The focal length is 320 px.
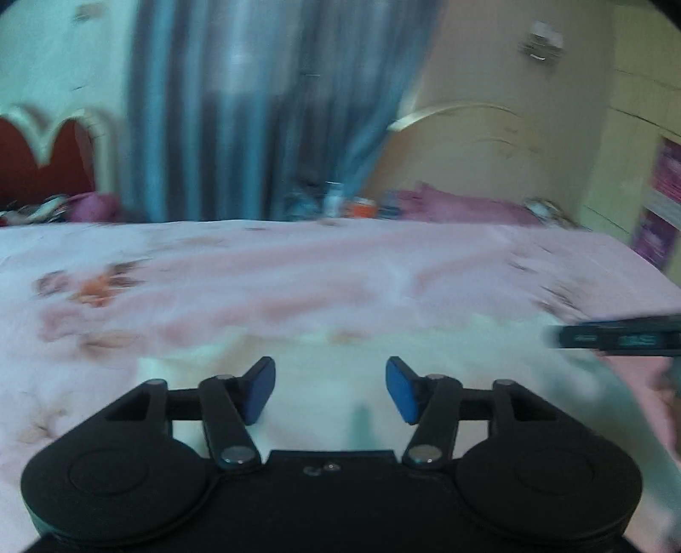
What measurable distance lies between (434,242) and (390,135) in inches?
48.24

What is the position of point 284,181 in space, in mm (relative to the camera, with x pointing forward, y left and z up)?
(1392, 225, 498)

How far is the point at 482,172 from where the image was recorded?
167.3 centimetres

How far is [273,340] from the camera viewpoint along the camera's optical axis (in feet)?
0.795

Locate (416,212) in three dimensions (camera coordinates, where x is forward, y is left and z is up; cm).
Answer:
(152.1, -41.9, 38.1)

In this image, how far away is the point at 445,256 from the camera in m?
0.413

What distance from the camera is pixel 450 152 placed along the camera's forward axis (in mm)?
1560

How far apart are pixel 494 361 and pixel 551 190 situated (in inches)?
92.73

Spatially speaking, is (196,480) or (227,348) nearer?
(196,480)

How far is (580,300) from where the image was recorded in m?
0.379

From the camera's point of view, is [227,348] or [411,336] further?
[411,336]

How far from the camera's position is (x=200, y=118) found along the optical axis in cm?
115.0

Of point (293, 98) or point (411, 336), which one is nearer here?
point (411, 336)

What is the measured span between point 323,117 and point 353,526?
60.07 inches

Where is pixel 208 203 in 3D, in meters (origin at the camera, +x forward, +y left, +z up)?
(1.384, 0.590, 0.403)

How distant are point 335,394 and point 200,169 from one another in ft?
4.507

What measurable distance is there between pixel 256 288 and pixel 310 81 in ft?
4.220

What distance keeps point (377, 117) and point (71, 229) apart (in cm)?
137.7

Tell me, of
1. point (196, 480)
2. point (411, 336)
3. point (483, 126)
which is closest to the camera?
point (196, 480)

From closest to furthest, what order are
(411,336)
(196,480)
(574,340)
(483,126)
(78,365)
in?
1. (196,480)
2. (78,365)
3. (574,340)
4. (411,336)
5. (483,126)

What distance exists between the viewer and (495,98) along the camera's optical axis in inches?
56.83

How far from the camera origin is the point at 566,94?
1.487 metres

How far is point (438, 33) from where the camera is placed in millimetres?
1180
